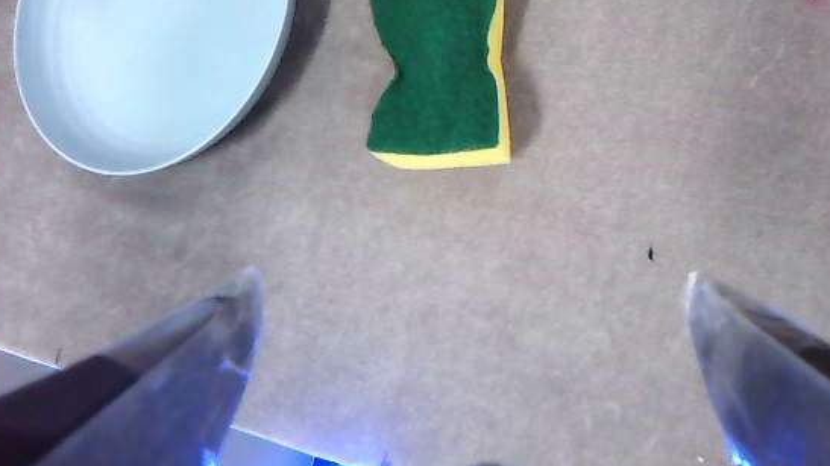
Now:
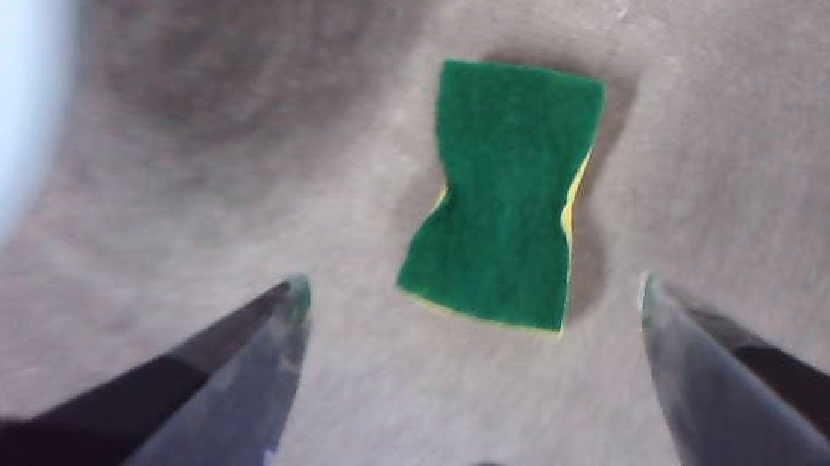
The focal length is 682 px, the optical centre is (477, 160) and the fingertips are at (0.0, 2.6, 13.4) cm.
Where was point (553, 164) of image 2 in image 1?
[469, 20]
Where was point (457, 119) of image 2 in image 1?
[387, 7]
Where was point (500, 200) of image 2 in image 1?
[431, 57]
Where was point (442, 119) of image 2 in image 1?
[376, 12]
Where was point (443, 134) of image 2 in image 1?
[380, 24]
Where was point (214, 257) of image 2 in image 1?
[237, 181]
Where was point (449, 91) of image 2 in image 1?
out of view
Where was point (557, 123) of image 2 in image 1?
out of view
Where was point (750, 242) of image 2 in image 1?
[650, 46]
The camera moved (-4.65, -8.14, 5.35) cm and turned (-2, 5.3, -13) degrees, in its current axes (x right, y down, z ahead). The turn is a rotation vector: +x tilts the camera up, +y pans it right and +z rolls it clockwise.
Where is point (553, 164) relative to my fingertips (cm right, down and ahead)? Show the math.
Same point in image 1: (469, 20)
Lens distortion: small
Without the rotation = (469, 20) rotated by (2, -5.3, 13) degrees = (441, -11)
Parallax in y = -11 - 164 = -175 px
Pixels from centre = -11 - 160 = -171 px
Depth = (focal length * move down - pixels from centre * move ahead) / parallax = (682 * (-8.14) - (-171) * 5.35) / (-175) = (-5551.48 - (-914.85)) / (-175) = -4636.63 / (-175) = 26.5 cm
Right of the camera = (x - centre x) * depth / focal length = (553 - 477) * 26.5 / 682 = 3.0 cm
Down from the camera = (y - centre y) * depth / focal length = (164 - 160) * 26.5 / 682 = 0.2 cm
From the fingertips = (right, down, depth) - fingertips = (3.0, 0.2, 26.5) - (0.0, 2.6, 13.4) = (3.0, -2.4, 13.1) cm
Is that point where the fingertips would close? no
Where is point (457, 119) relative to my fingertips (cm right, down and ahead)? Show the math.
Same point in image 1: (387, 7)
Lens distortion: small
Without the rotation = (387, 7) rotated by (2, -5.3, 13) degrees = (362, -44)
Parallax in y = -44 - 119 = -163 px
Pixels from centre = -44 - 160 = -204 px
Depth = (focal length * move down - pixels from centre * move ahead) / parallax = (682 * (-8.14) - (-204) * 5.35) / (-163) = (-5551.48 - (-1091.4)) / (-163) = -4460.08 / (-163) = 27.4 cm
Right of the camera = (x - centre x) * depth / focal length = (457 - 477) * 27.4 / 682 = -0.8 cm
Down from the camera = (y - centre y) * depth / focal length = (119 - 160) * 27.4 / 682 = -1.6 cm
From the fingertips = (right, down, depth) - fingertips = (-0.8, -1.6, 27.4) - (0.0, 2.6, 13.4) = (-0.8, -4.2, 14.0) cm
Is that point where the fingertips would close? no
